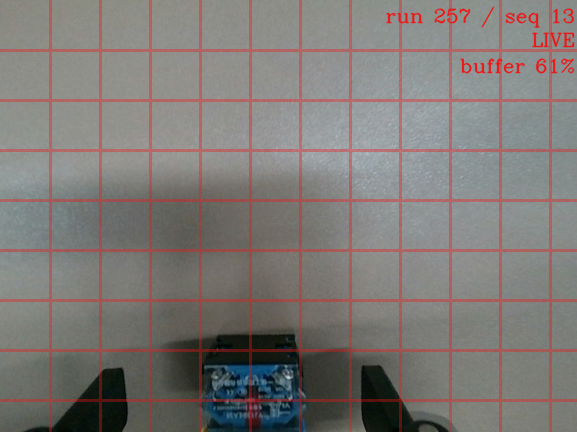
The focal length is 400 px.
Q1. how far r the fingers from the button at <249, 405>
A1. Close to 29 mm.

